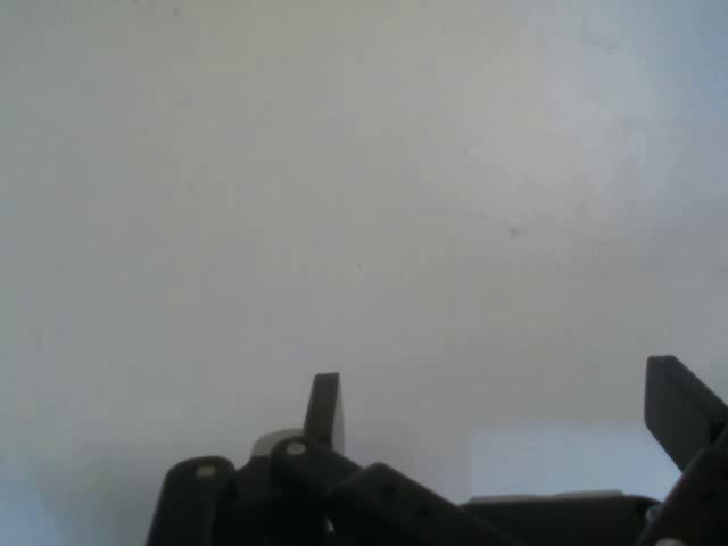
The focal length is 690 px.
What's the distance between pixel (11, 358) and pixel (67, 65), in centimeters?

15.4 cm

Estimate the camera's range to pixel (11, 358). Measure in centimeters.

35.7 cm

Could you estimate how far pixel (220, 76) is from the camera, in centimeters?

36.1 cm

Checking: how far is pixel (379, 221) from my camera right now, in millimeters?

367 mm

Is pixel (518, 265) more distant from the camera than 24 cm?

yep

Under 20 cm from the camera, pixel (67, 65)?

nope

